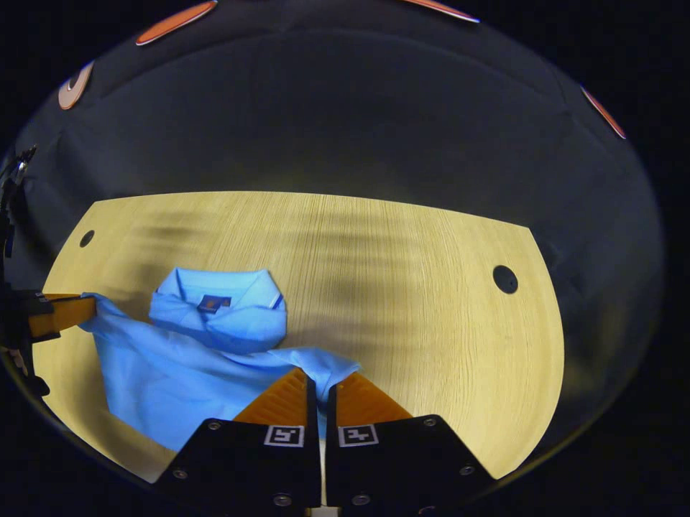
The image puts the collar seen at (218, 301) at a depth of twenty-six centimetres.
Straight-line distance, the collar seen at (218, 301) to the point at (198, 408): sixteen centimetres.
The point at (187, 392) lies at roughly sixteen centimetres from the camera.
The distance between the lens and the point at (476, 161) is twenty-six centimetres.
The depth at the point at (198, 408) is fifteen centimetres.
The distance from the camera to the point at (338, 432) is six centimetres.
